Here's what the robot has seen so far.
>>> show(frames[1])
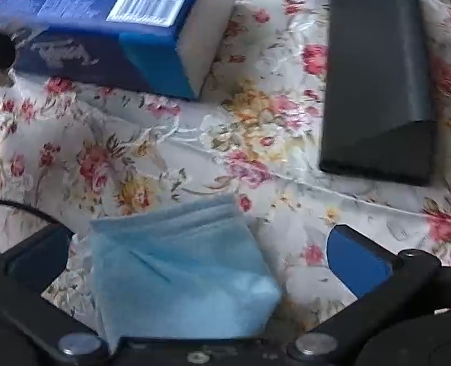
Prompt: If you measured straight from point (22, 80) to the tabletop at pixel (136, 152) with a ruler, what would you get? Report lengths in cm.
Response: roughly 11.5cm

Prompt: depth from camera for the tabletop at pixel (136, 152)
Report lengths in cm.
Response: It's about 22.8cm away.

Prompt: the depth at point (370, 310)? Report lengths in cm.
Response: 7.6cm.

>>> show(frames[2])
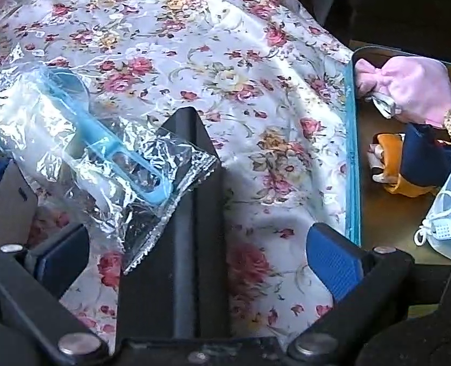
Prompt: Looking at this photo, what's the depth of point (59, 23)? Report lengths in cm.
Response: Roughly 40.0cm.

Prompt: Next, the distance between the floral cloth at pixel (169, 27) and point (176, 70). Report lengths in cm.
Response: 7.2cm or so.

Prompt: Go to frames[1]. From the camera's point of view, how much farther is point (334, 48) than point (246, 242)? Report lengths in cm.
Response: 3.4cm more distance.

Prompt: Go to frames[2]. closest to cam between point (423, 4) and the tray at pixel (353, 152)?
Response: The tray at pixel (353, 152) is in front.

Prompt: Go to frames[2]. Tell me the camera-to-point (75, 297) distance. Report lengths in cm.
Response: The depth is 23.0cm.

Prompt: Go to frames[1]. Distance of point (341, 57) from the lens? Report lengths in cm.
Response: It's roughly 21.5cm from the lens.

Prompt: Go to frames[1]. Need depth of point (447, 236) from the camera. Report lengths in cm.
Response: Looks like 19.1cm.

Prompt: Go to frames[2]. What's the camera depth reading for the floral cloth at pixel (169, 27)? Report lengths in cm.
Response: Close to 39.6cm.

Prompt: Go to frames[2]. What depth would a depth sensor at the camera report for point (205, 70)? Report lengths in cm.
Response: It's 35.7cm away.

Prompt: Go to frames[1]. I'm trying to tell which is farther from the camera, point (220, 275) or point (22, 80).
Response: I'd go with point (22, 80).

